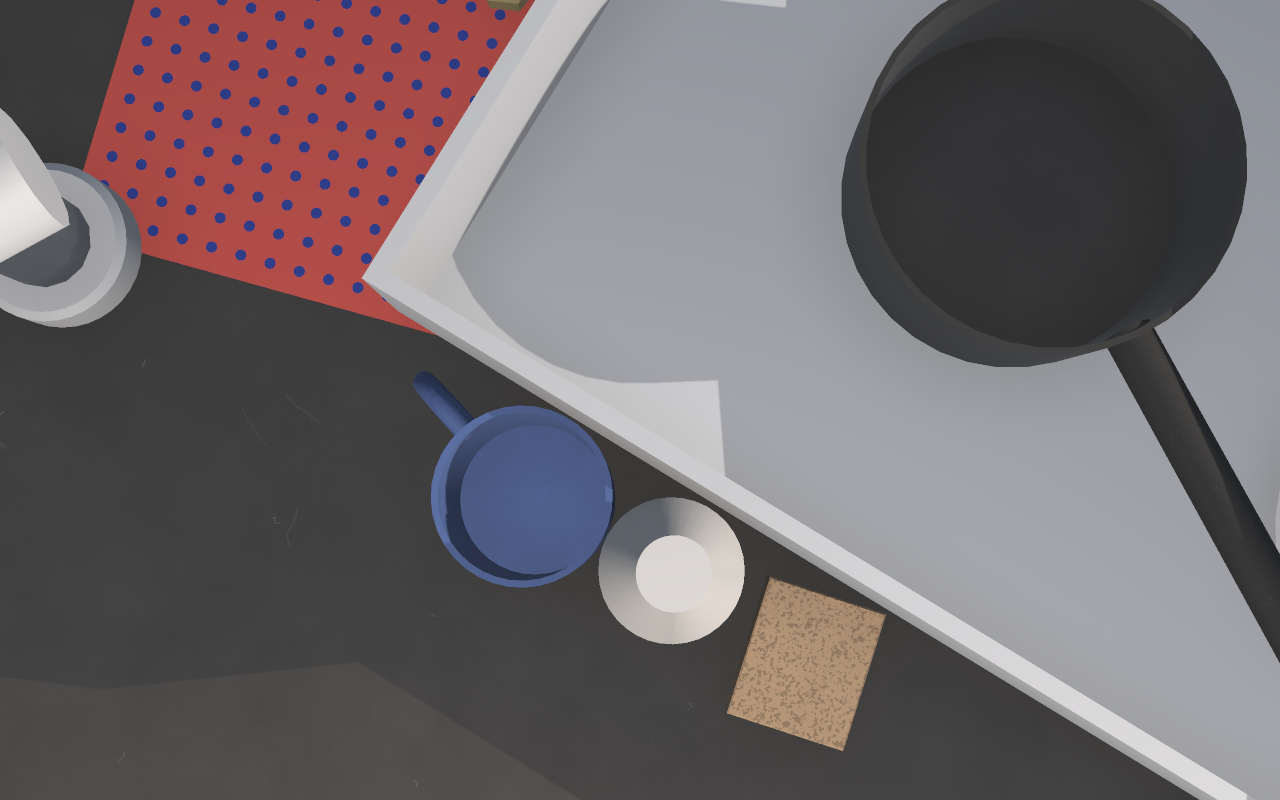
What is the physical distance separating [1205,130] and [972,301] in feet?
0.437

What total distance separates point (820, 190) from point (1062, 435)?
167mm

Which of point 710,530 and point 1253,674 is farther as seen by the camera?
point 1253,674

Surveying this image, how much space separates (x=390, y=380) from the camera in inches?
35.41

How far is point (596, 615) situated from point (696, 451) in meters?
0.093

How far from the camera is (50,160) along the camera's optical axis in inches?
35.69

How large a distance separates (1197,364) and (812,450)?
0.630 ft

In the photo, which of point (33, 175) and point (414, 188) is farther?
point (414, 188)

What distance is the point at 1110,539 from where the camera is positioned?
89.0 centimetres

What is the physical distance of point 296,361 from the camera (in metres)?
0.900

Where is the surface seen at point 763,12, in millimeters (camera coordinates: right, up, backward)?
(61, 191, -908)

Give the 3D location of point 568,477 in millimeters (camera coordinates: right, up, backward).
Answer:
(-35, -37, -892)

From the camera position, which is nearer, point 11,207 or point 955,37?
point 11,207

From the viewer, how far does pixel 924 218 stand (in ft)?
2.942

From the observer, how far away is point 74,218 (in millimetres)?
845

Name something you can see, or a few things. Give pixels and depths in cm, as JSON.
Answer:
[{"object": "box", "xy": [805, 663], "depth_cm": 86.8}, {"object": "mug", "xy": [517, 490], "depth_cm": 89.2}]

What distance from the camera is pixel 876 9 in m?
0.908

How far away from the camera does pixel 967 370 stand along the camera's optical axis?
0.896m
